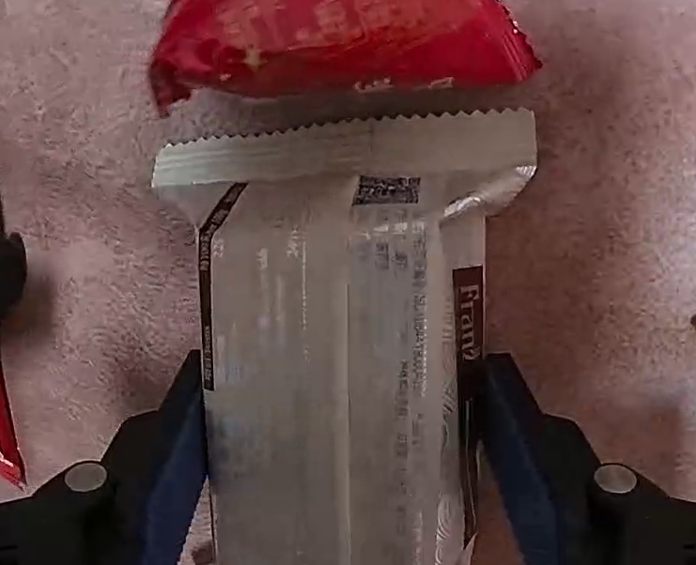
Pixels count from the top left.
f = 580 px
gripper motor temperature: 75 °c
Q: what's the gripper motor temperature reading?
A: the gripper motor is reading 75 °c.
Q: depth of the pale white wafer packet at <344, 387>
Report lengths in centimeters. Roughly is fine.
A: About 10 cm.
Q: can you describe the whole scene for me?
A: a pale wrapped packet with a zigzag sealed edge sits between two dark gripper fingers, over a mottled pinkish surface. a shiny red packet lies just beyond it at the top, and parts of something black and something red poke in at the left edge.
Q: The point at <561, 493> — depth in centimeters? Roughly is fine.
A: Depth: 8 cm.
Q: How far does the point at <682, 105> lie from the point of view of this shot in centimeters? Roughly is fine.
A: Estimated at 10 cm.
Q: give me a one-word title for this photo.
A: packets
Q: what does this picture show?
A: a whitish snack-style packet with dark brown strips down its sides, between the fingers of a gripper, with a red packet nearby.
